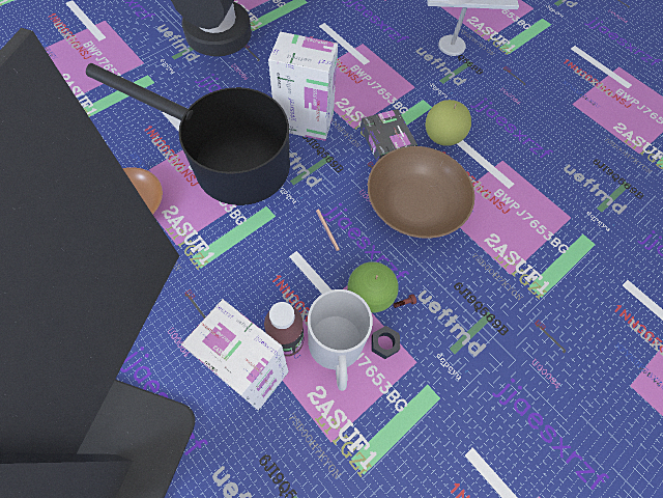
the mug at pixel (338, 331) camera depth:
0.651 metres.
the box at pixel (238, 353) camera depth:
0.470 metres.
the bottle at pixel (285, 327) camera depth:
0.532 metres.
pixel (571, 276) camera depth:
0.709 metres.
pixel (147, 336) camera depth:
0.640 metres.
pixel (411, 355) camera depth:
0.645 metres.
